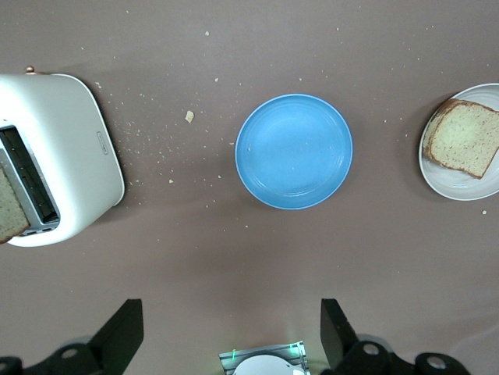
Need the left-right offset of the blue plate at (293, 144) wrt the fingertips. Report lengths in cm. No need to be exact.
right by 8 centimetres

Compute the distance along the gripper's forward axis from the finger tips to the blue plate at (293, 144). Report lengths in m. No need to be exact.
0.37 metres

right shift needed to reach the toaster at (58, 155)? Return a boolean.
false

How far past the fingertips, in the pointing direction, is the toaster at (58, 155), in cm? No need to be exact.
22 centimetres

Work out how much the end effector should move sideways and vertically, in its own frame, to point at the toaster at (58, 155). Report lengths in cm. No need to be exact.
left by 24 centimetres / up by 9 centimetres

